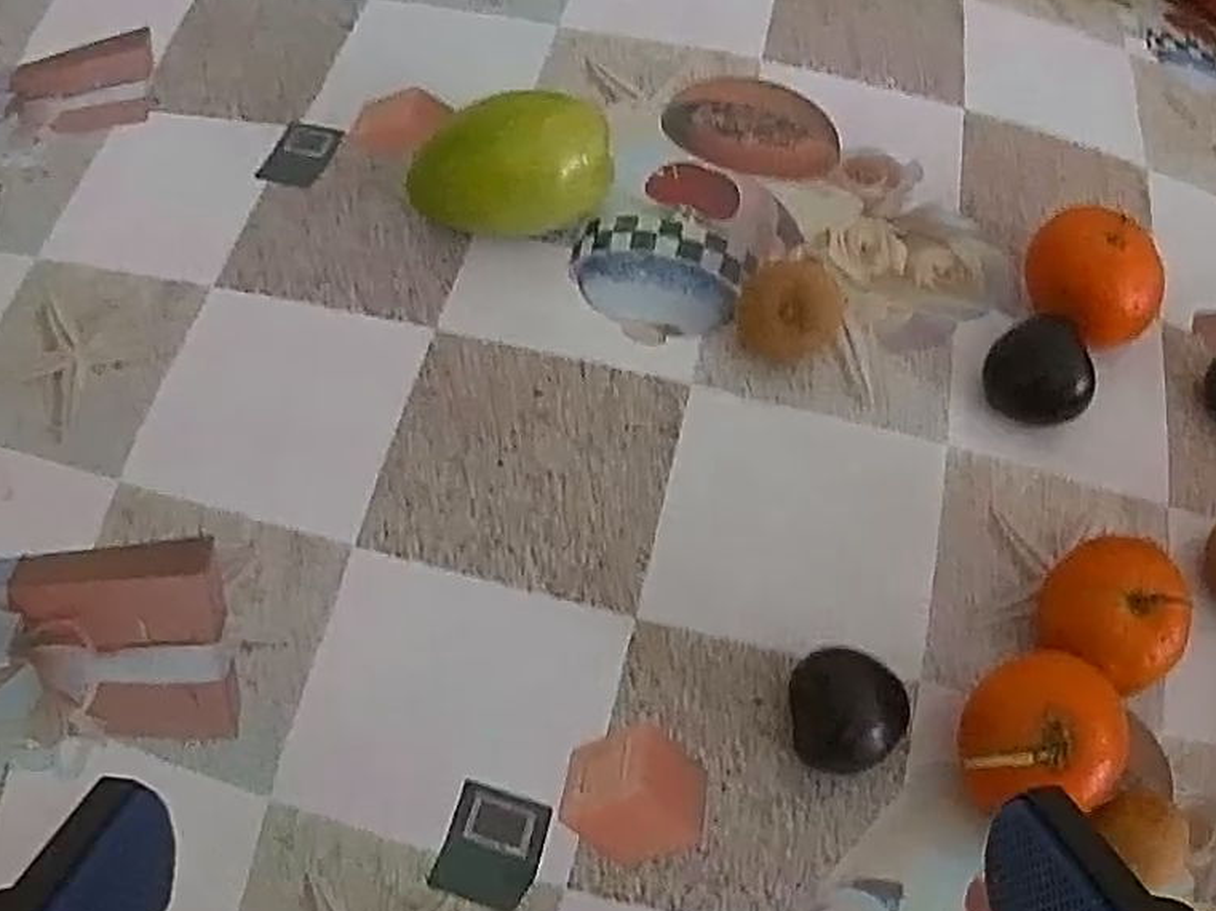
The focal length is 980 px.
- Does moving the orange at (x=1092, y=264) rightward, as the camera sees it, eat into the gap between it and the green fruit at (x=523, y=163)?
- No.
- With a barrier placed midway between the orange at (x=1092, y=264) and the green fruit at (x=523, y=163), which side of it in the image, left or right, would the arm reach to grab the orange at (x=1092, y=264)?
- Right.
